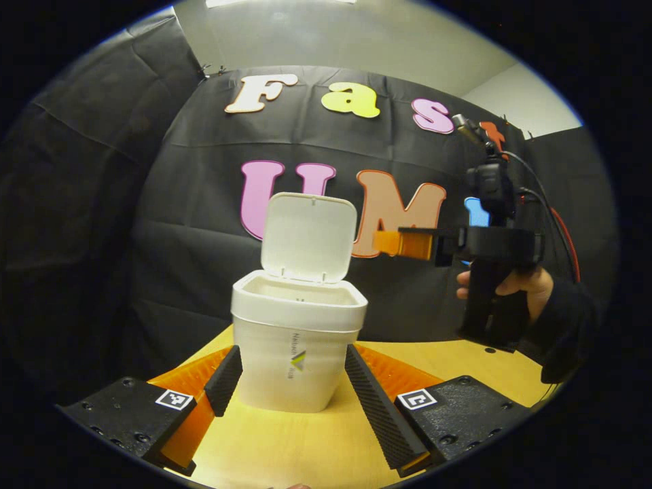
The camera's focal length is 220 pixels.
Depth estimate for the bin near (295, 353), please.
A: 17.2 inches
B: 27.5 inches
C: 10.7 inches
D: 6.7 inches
C
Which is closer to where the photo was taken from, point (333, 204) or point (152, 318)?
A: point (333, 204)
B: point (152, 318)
A
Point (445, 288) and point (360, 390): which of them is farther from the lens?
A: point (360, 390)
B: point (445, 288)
B
